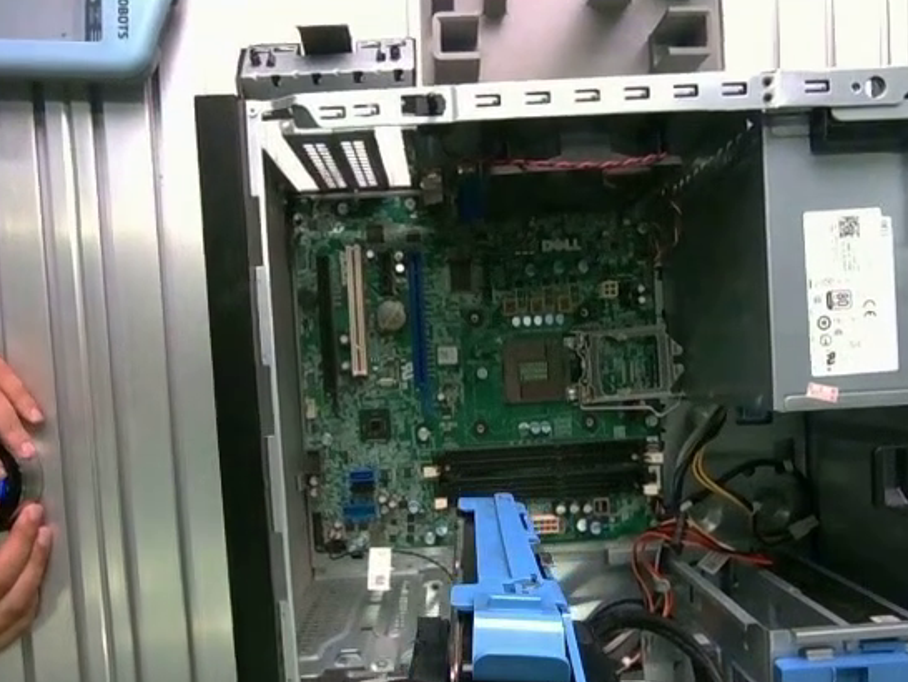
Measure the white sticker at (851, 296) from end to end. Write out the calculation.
Real size ≈ 7.7 cm
Edges: (847, 211), (855, 373)
Size in pixels = sqrt((855 - 847)^2 + (373 - 211)^2) = 162 px
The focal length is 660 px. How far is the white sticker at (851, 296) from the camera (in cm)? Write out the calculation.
Distance = focal length * real size / size in pixels = 660 * 7.7 / 162 = 31.4 cm
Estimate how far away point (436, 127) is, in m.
0.294
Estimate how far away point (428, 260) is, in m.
0.442
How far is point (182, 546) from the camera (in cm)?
46.5
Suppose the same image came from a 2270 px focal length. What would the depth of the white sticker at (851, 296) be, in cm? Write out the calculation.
Distance = focal length * real size / size in pixels = 2270 * 7.7 / 162 = 107.9 cm
